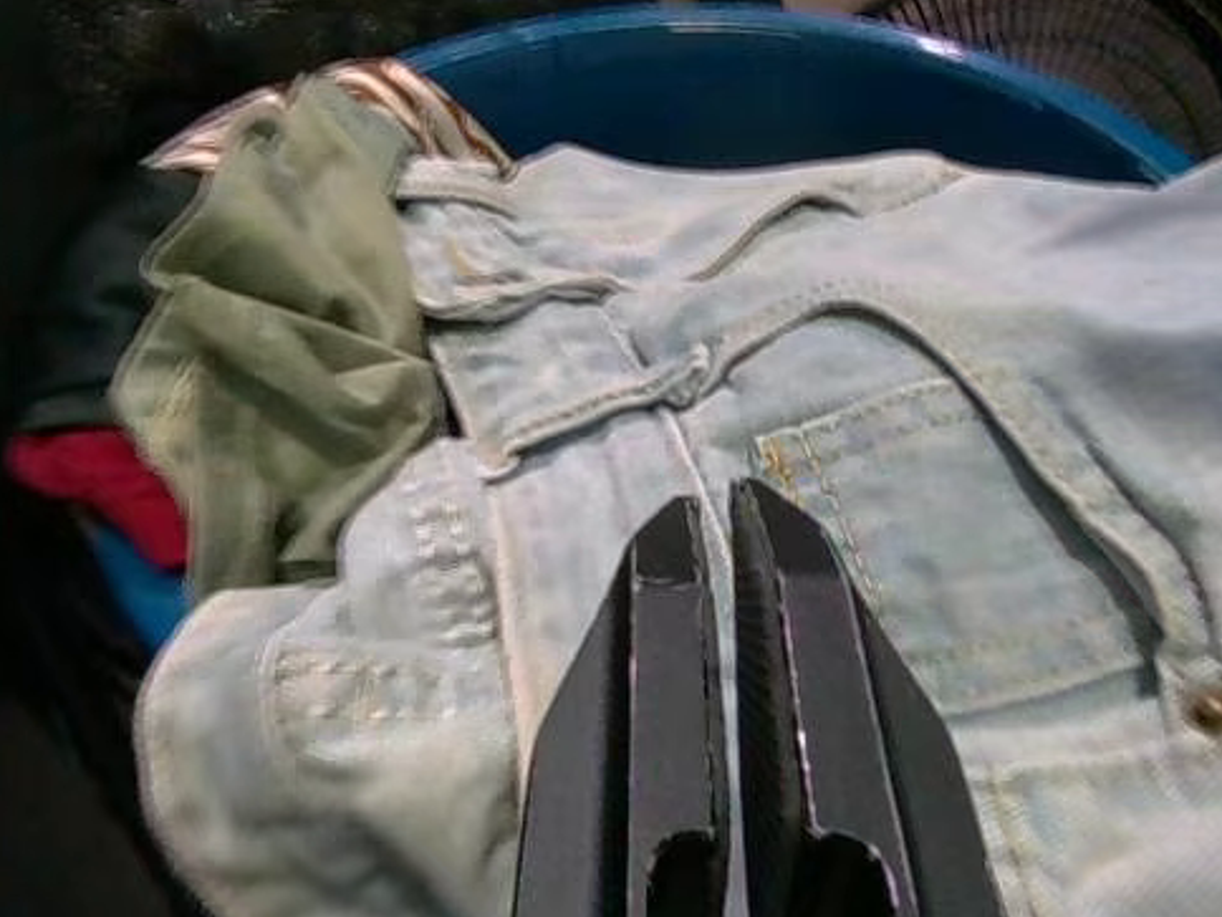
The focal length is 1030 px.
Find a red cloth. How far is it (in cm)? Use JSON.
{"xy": [99, 493], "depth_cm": 21.6}
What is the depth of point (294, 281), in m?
0.247
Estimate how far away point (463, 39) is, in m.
0.376
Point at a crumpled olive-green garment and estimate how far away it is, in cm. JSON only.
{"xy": [261, 334], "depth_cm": 23.3}
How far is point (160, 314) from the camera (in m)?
0.240
